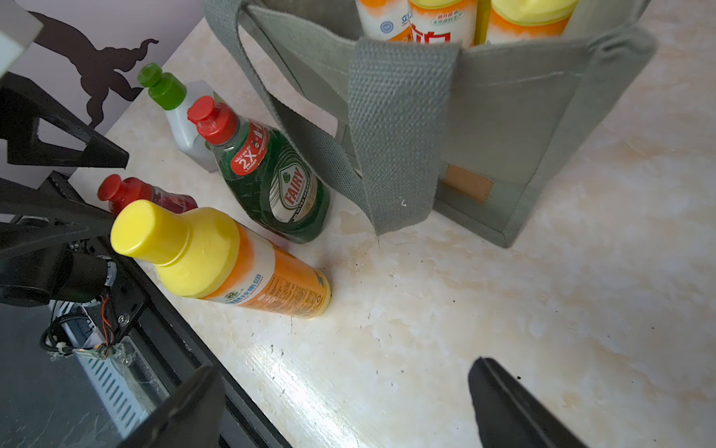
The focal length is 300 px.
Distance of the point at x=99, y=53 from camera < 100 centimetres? yes
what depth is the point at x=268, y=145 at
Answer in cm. 26.9
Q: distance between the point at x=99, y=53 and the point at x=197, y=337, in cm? 56.5
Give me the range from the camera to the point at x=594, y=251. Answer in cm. 31.0
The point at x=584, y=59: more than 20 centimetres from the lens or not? no
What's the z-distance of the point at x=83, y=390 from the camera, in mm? 404
